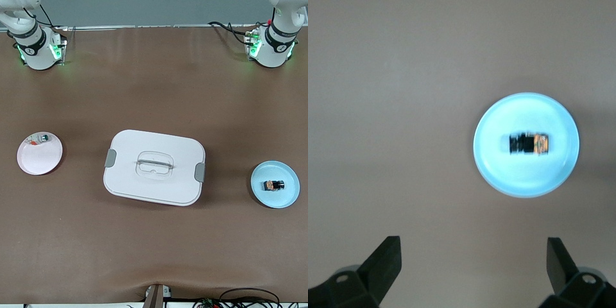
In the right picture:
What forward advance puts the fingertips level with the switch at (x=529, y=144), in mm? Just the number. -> 270
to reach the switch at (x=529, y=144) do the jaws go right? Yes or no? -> Yes.
